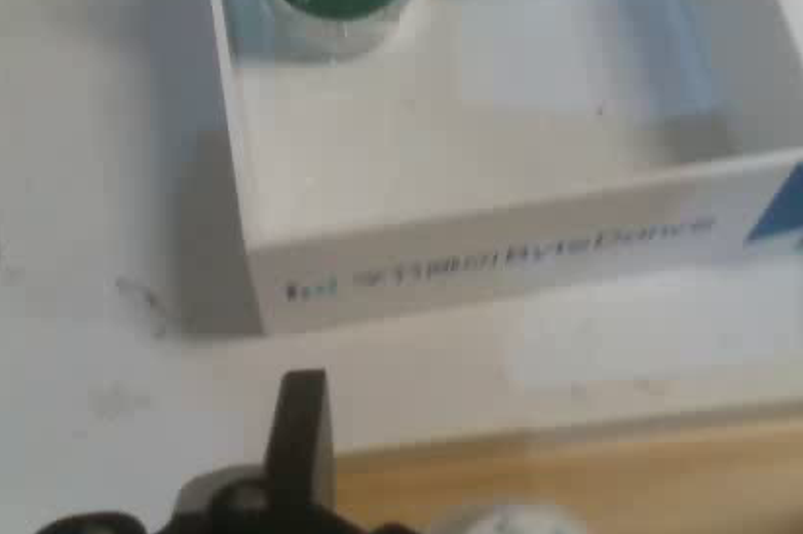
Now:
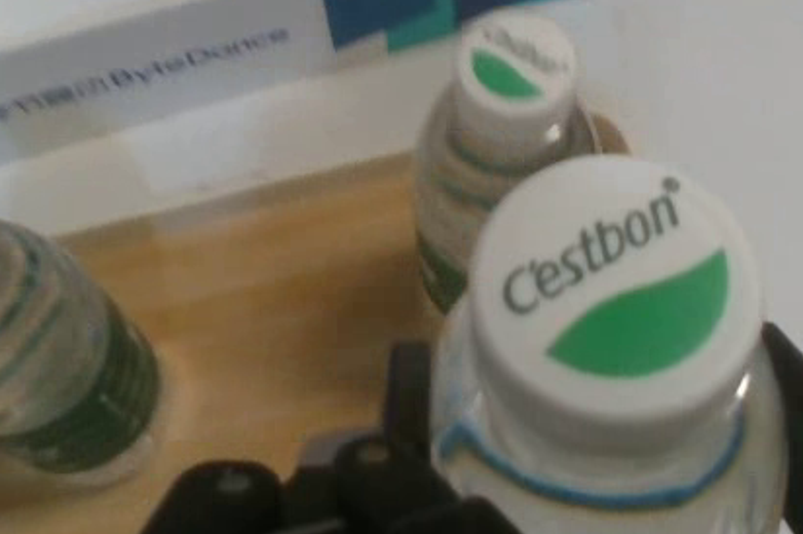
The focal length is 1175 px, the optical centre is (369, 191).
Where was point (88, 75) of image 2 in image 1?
[486, 250]
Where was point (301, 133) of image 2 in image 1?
[693, 335]
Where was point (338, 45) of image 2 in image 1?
[752, 238]
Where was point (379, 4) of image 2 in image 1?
out of view
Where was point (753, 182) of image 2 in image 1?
out of view
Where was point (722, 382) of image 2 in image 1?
out of view
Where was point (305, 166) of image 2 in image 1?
[700, 378]
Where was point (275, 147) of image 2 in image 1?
[663, 348]
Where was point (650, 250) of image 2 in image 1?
out of view
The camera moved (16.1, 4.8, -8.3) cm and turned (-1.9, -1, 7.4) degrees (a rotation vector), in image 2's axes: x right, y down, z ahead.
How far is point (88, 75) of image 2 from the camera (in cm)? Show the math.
In image 1: (486, 250)
Lens distortion: small
Corrected for the turn = (486, 250) rotated by (1.9, 1, -7.4) degrees = (511, 194)
Parallax in x = 511 - 88 = 423 px
Pixels from centre = 511 - 369 = 142 px
Depth = (focal length × move right - pixels from centre × move ahead) / parallax = (1175 × 16.1 - 142 × (-8.3)) / 423 = (18917.5 - (-1178.6)) / 423 = 20096.1 / 423 = 47.5 cm
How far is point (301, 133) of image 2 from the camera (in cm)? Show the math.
In image 1: (693, 335)
Lens distortion: small
Corrected for the turn = (693, 335) rotated by (1.9, 1, -7.4) degrees = (728, 252)
Parallax in x = 728 - 301 = 427 px
Pixels from centre = 728 - 369 = 359 px
Depth = (focal length × move right - pixels from centre × move ahead) / parallax = (1175 × 16.1 - 359 × (-8.3)) / 427 = (18917.5 - (-2979.7)) / 427 = 21897.2 / 427 = 51.3 cm
